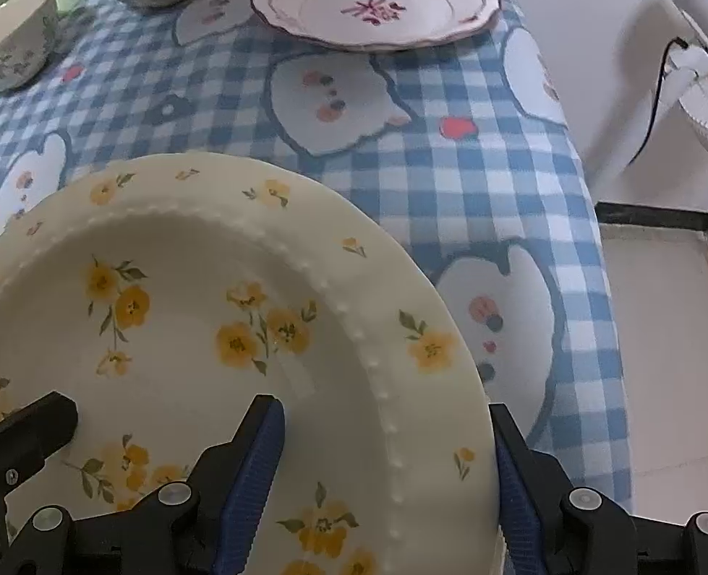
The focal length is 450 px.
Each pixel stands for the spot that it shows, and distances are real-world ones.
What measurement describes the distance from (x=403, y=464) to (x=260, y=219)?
0.251 ft

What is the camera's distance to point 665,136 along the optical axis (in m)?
0.696

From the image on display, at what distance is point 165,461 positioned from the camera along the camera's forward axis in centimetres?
12.3

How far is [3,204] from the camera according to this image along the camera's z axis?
246 millimetres

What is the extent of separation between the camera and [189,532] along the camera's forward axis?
0.068 meters

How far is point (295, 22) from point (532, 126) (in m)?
0.176

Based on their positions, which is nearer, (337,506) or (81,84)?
(337,506)

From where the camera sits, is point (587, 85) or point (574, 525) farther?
point (587, 85)

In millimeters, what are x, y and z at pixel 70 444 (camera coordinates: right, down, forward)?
(-99, 53, 124)

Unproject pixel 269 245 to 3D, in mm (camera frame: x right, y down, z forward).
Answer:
(-23, -12, 122)

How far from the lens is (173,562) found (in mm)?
57

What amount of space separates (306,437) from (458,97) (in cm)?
22.3

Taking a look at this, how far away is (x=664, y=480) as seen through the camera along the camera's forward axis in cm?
76.2

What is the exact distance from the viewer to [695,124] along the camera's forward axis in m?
0.399

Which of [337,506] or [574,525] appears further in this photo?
[337,506]

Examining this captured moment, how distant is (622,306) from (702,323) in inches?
10.43

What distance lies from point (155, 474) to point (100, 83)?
1.019 feet

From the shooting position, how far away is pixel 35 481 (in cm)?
11.7

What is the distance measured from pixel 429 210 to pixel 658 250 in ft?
3.556

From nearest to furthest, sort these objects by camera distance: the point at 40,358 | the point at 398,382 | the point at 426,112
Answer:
1. the point at 398,382
2. the point at 40,358
3. the point at 426,112

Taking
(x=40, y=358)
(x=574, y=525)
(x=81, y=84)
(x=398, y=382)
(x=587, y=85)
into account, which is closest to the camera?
(x=574, y=525)

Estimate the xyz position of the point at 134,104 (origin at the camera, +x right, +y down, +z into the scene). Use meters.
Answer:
(-0.157, -0.130, 0.271)

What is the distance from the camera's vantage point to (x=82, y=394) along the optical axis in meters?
0.131
